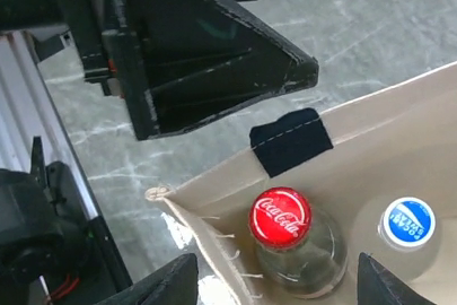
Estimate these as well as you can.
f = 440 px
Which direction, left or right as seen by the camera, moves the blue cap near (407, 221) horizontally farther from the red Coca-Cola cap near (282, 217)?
right

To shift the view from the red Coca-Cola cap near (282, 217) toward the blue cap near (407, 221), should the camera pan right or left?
right

